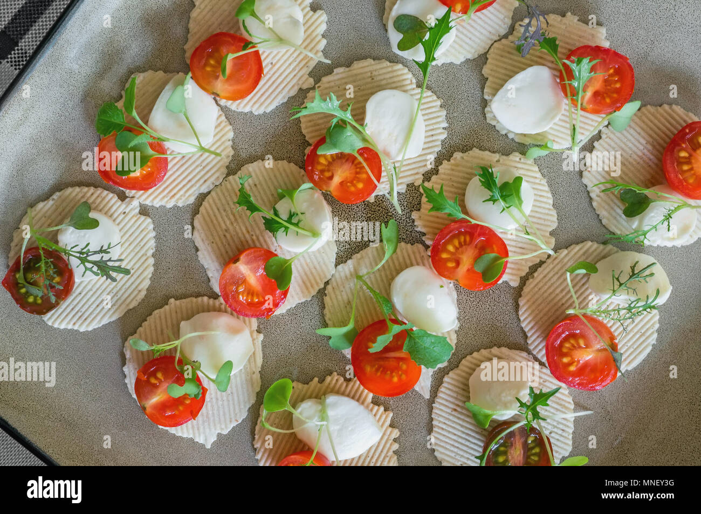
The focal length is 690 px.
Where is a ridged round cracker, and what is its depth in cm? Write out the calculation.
Pixel: (380, 285)
Edges: (353, 257), (430, 391)
Size in the image = sqrt((430 - 353)**2 + (391 - 257)**2) = 155 px
True size ~ 5.7 cm
Depth = focal length * true size / size in the image = 690 * 5.7 / 155 = 25.4 cm
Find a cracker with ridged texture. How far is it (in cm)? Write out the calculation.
Pixel: (247, 233)
Edges: (213, 190), (321, 287)
Size in the image = sqrt((321 - 213)**2 + (287 - 190)**2) = 145 px
True size ~ 5.3 cm
Depth = focal length * true size / size in the image = 690 * 5.3 / 145 = 25.2 cm
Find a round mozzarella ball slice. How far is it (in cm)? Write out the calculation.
Pixel: (339, 426)
Edges: (293, 416), (380, 436)
Size in the image = sqrt((380 - 293)**2 + (436 - 416)**2) = 89 px
True size ~ 3.2 cm
Depth = focal length * true size / size in the image = 690 * 3.2 / 89 = 24.8 cm
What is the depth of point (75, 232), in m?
0.242
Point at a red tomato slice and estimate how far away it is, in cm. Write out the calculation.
Pixel: (465, 253)
Edges: (431, 253), (508, 252)
Size in the image = sqrt((508 - 431)**2 + (253 - 252)**2) = 77 px
True size ~ 2.7 cm
Depth = focal length * true size / size in the image = 690 * 2.7 / 77 = 24.2 cm
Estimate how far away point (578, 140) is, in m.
0.249
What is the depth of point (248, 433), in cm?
25.4
